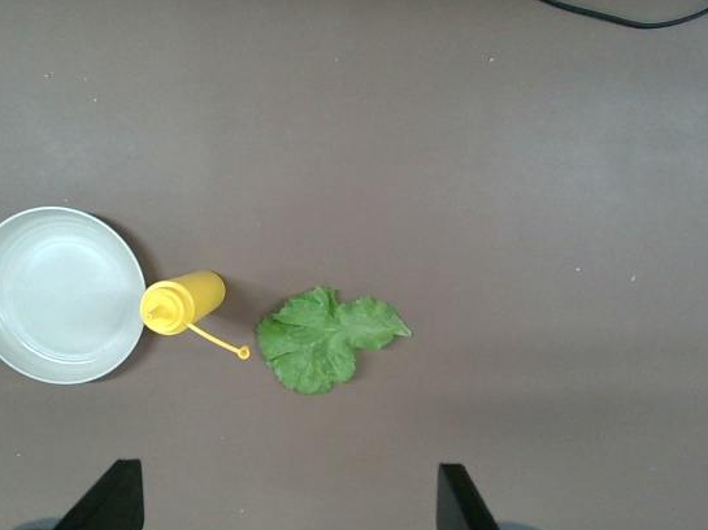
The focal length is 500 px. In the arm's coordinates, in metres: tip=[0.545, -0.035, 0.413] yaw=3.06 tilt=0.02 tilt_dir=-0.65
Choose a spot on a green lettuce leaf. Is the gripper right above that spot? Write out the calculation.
Green lettuce leaf: at (312, 340)
Where the gripper would land: (320, 308)
Offset right in the image ≈ -0.010 m
Offset up in the image ≈ -0.038 m
Image right, in the arm's axes = (cos(yaw), sin(yaw)) = (cos(3.06), sin(3.06)) = (-0.997, 0.082)
Image up, in the arm's axes = (-sin(yaw), cos(yaw)) = (-0.082, -0.997)
Move = offset right × image right + offset up × image up = -0.010 × (-0.997, 0.082) + (-0.038) × (-0.082, -0.997) = (0.013, 0.037) m
Goal = tip + move = (0.545, -0.035) + (0.013, 0.037) = (0.558, 0.002) m
Distance to move = √(0.013² + 0.037²) = 0.039 m
Lined up (within 0.02 m)? 0.039 ≥ 0.02, so no
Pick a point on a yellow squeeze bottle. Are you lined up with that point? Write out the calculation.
Yellow squeeze bottle: at (173, 303)
Where the gripper would land: (320, 308)
Offset right in the image ≈ -0.120 m
Offset up in the image ≈ 0.023 m
Image right, in the arm's axes = (cos(yaw), sin(yaw)) = (cos(3.06), sin(3.06)) = (-0.997, 0.082)
Image up, in the arm's axes = (-sin(yaw), cos(yaw)) = (-0.082, -0.997)
Move = offset right × image right + offset up × image up = -0.120 × (-0.997, 0.082) + 0.023 × (-0.082, -0.997) = (0.118, -0.033) m
Goal = tip + move = (0.545, -0.035) + (0.118, -0.033) = (0.663, -0.068) m
Distance to move = √(0.118² + (-0.033)²) = 0.123 m
Lined up (within 0.02 m)? 0.123 ≥ 0.02, so no
